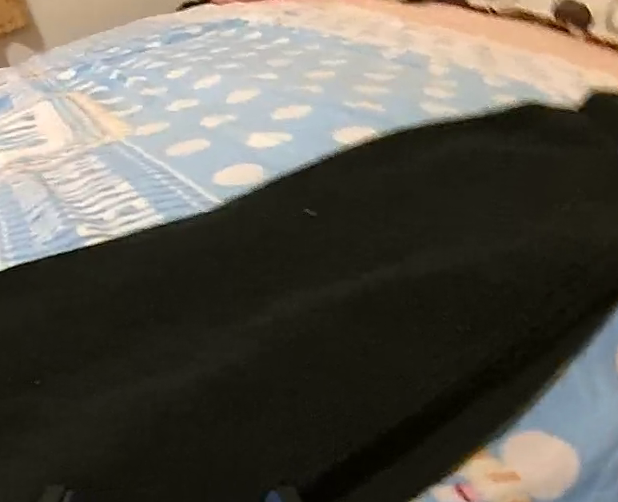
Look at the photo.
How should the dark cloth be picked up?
Pinch a fold and lift gently

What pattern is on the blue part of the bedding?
It has white polka dots.

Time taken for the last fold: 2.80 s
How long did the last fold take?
2.80 s

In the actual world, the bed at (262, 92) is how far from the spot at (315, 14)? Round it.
Measured in 3D, the distance from the bed at (262, 92) to the spot at (315, 14) is 0.54 m.

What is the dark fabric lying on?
It is lying on a bed with a printed cover.

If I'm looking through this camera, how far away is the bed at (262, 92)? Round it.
The distance from the camera to the bed at (262, 92) comes out to 0.44 m.

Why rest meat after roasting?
Resting helps the meat keep its juices when it is cut.

